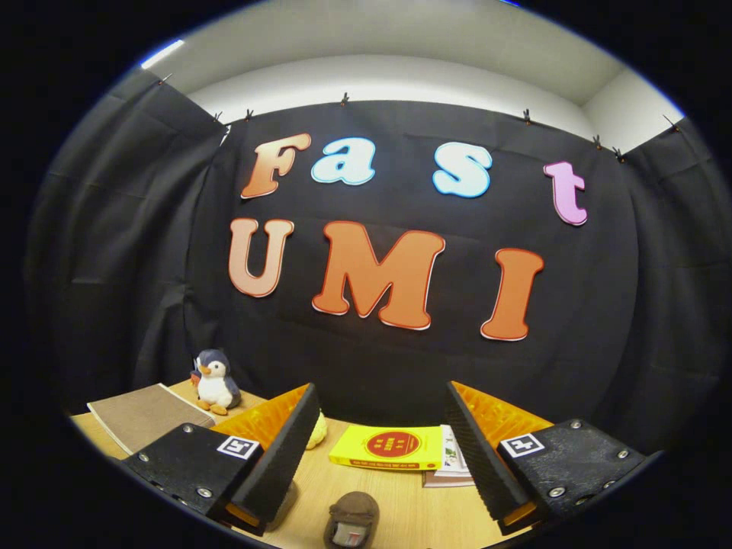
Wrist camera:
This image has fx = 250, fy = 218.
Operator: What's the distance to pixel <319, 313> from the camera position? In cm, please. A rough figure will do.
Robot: 78 centimetres
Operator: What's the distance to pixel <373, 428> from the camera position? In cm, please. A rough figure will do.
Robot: 55 centimetres
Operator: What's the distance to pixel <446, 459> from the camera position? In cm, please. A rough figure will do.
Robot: 39 centimetres
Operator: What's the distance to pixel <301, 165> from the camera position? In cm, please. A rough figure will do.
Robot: 88 centimetres
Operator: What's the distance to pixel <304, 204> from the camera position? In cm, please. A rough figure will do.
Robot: 84 centimetres
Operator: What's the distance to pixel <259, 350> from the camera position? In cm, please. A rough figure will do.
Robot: 85 centimetres
